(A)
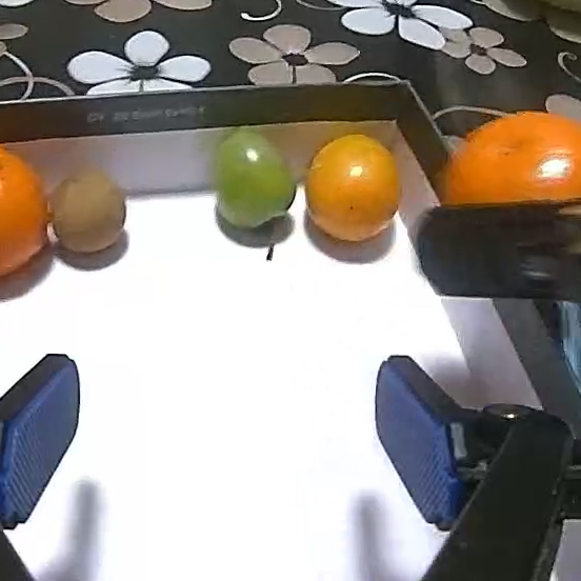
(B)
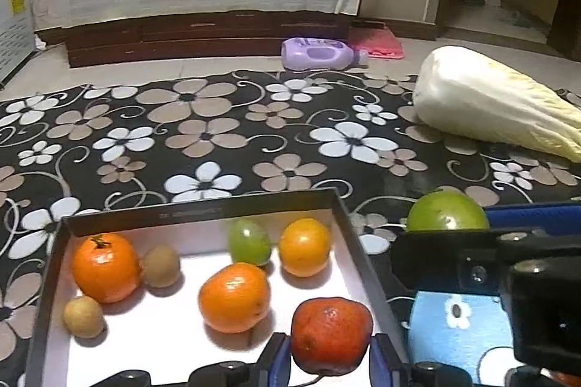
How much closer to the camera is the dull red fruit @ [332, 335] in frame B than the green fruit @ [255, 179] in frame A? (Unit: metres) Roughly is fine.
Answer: 0.11
